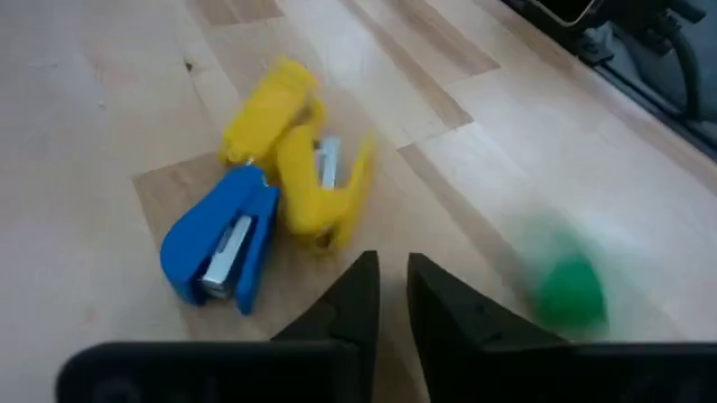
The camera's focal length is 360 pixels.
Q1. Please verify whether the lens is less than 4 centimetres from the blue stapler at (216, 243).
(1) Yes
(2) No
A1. 2

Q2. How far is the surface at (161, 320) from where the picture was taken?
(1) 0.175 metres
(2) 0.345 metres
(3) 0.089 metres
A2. 3

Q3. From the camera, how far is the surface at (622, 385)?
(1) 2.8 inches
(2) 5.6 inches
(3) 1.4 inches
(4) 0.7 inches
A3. 3

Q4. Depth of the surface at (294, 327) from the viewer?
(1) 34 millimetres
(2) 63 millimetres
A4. 2

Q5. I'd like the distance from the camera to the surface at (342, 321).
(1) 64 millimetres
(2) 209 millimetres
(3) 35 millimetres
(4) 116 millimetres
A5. 1

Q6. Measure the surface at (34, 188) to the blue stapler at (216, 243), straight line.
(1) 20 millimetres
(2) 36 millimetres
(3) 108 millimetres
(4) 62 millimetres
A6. 4

